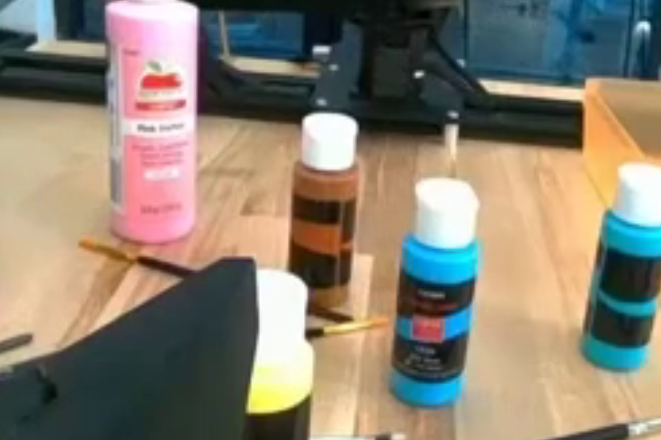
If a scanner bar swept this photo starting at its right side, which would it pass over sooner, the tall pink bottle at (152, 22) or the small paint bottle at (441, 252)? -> the small paint bottle
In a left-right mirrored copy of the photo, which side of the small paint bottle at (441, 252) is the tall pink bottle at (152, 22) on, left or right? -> right
